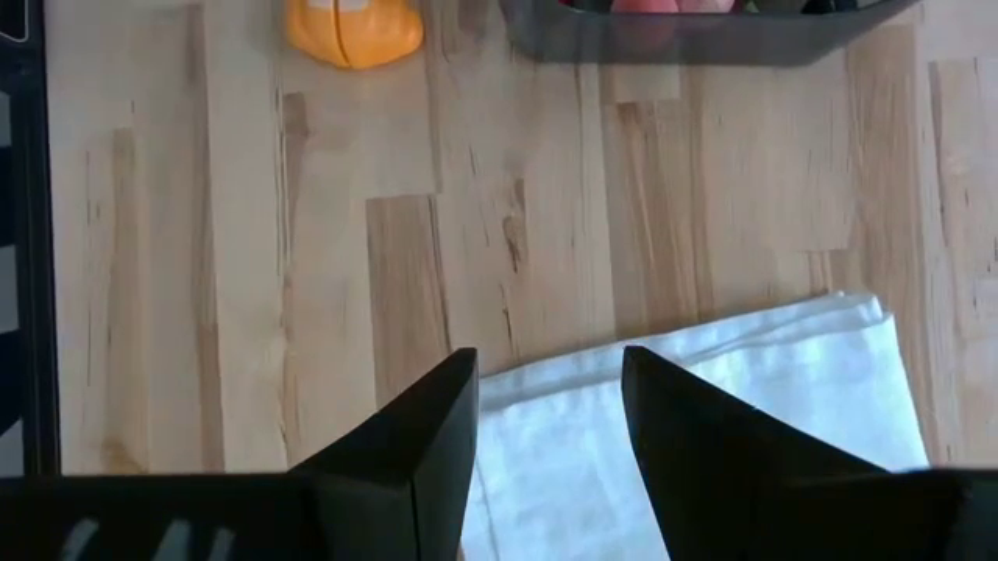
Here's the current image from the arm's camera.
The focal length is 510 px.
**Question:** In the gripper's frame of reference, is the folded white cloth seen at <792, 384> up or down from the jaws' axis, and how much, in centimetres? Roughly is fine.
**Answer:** 8 centimetres down

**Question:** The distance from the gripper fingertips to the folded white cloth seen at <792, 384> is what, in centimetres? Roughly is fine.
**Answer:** ~20 centimetres

